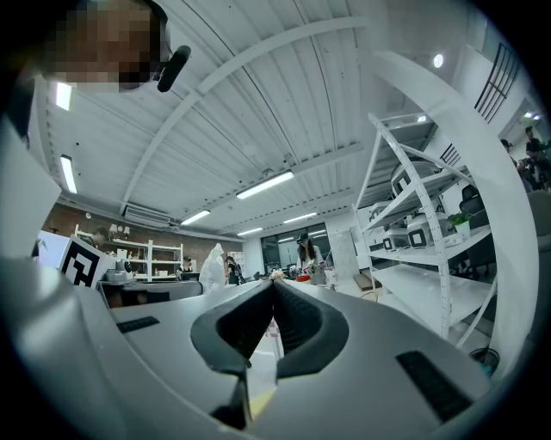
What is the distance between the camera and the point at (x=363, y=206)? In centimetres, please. 212.3
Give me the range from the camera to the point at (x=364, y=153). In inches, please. 84.8
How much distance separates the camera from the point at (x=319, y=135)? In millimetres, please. 1851
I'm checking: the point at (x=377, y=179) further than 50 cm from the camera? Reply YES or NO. YES
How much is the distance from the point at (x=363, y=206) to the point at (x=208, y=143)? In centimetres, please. 282.7
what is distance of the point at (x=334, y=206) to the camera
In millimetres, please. 4765
